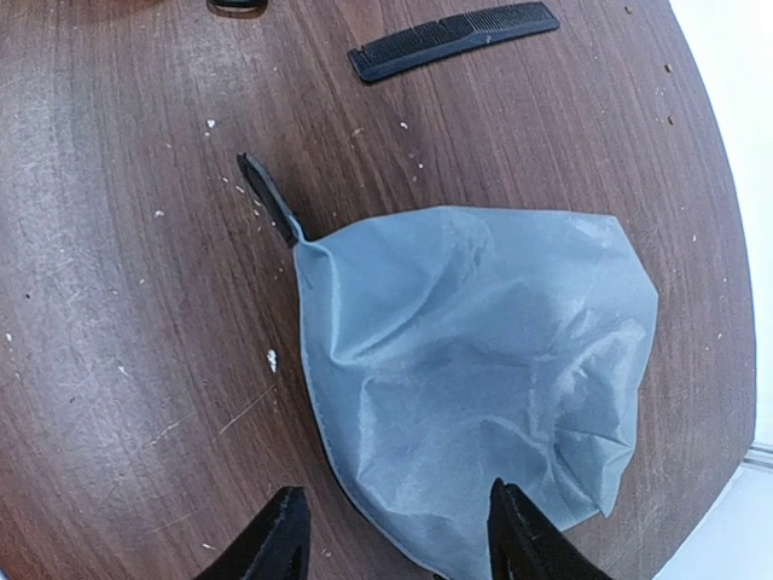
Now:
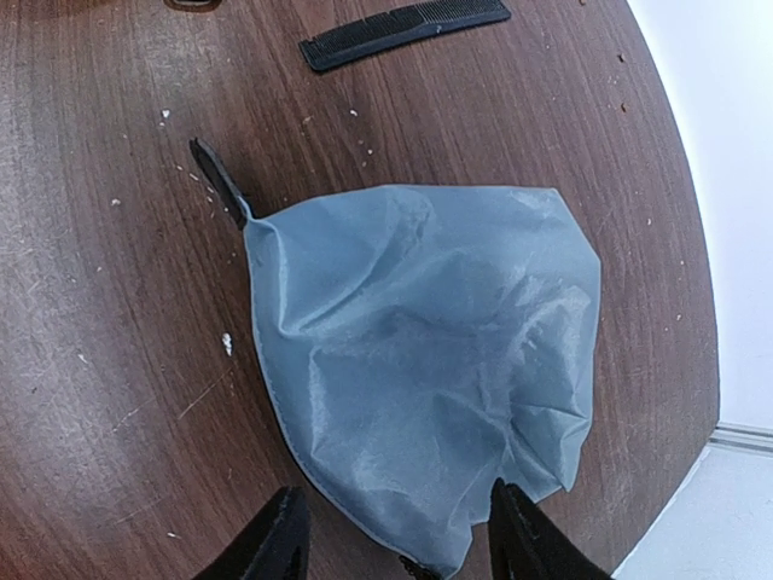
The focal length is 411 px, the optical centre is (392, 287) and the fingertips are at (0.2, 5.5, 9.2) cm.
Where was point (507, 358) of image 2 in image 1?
[557, 386]
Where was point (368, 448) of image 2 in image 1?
[414, 474]
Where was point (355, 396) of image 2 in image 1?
[405, 424]
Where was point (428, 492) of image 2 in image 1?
[470, 516]
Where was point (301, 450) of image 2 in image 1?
[346, 473]
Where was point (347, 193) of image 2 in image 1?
[401, 214]
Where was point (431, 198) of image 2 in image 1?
[489, 223]
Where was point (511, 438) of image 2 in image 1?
[553, 462]
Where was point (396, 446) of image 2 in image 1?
[441, 471]
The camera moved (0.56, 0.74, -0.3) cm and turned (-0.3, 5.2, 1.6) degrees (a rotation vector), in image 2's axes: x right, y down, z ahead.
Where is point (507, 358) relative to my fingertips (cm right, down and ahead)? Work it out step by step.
In image 1: (557, 386)
Lens distortion: too large to triangulate
Depth ≈ 13.9 cm
Right of the camera ≈ 4.1 cm
Down from the camera ≈ 2.5 cm
Offset = (right, down, depth) - fingertips = (4.1, 2.5, 13.9) - (0.2, 5.5, 9.2) = (3.9, -3.0, 4.7) cm
Between the fingers? no
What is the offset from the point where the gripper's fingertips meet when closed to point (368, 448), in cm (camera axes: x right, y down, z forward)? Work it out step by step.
In image 1: (414, 474)
Lens distortion: too large to triangulate
Depth ≈ 13.3 cm
Right of the camera ≈ -0.8 cm
Down from the camera ≈ 5.5 cm
Offset = (right, down, depth) - fingertips = (-0.8, 5.5, 13.3) - (0.2, 5.5, 9.2) = (-1.0, 0.0, 4.1) cm
Between the fingers? no
